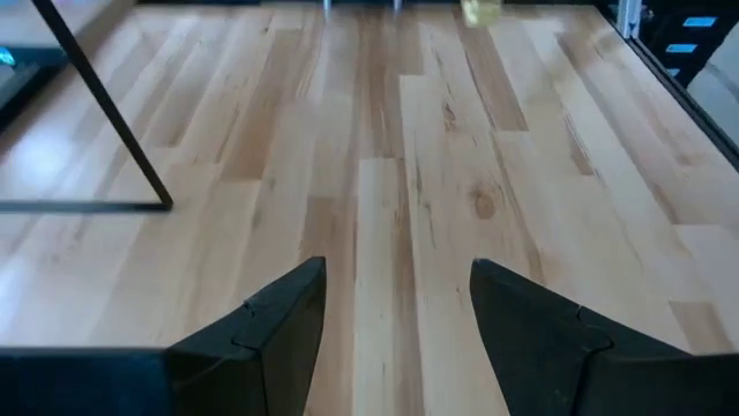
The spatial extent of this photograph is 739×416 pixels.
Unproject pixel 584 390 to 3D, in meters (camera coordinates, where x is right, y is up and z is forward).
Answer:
(0.035, -0.029, 0.060)

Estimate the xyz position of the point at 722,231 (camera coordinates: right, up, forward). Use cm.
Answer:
(28.7, -1.7, 30.3)

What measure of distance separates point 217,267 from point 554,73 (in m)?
0.431

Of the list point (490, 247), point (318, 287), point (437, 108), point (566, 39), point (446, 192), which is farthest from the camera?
point (566, 39)

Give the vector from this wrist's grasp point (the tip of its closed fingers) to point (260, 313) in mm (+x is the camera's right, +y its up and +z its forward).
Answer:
(-31, 0, -40)

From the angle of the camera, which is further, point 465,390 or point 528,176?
point 528,176

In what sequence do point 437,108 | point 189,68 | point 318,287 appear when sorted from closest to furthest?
point 318,287 < point 437,108 < point 189,68

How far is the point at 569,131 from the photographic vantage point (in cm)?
38.0

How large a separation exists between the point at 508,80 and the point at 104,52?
0.504 metres

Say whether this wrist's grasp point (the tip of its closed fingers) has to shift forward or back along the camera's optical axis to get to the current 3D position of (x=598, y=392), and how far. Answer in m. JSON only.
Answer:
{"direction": "back", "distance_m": 0.052}

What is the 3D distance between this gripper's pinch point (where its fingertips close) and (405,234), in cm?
19.1

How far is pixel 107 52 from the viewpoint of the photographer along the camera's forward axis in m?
0.470

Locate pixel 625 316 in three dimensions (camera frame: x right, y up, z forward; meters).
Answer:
(0.176, -0.073, 0.258)

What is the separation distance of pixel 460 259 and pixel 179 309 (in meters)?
0.204

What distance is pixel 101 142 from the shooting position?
1.192 feet

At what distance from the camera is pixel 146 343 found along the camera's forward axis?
24.1cm

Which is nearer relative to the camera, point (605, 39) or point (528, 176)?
point (528, 176)

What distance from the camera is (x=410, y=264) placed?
0.282 meters

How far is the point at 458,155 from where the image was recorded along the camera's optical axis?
35.7cm

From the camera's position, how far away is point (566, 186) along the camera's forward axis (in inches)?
13.11

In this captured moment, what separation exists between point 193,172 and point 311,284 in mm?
299

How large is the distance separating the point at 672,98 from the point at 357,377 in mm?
458

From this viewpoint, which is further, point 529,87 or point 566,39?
point 566,39

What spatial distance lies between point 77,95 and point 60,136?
7.4cm

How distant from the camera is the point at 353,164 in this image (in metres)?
0.347

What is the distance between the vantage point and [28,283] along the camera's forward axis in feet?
0.873

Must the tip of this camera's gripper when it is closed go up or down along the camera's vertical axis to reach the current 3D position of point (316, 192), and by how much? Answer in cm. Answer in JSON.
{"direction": "up", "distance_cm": 3.5}
